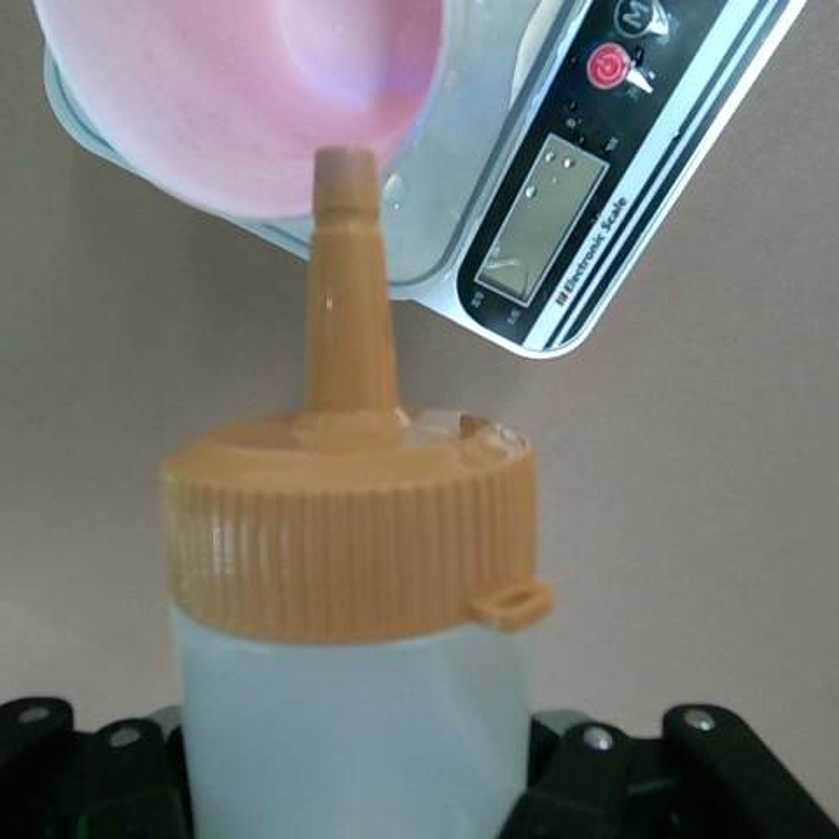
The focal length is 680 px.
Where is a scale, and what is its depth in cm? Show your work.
Pixel: (575, 112)
Opposite edges: (446, 49), (674, 198)
Apparent span = √((674 − 446)² + (198 − 49)²) = 272 px
Physical span ≈ 8.3 cm
Depth = focal length × physical span / apparent span = 680 × 8.3 / 272 = 20.8 cm
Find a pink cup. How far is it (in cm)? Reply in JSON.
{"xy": [217, 95], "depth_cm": 15.9}
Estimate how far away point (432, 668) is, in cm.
8.1
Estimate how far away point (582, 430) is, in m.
0.28
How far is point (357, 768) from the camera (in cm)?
7.9
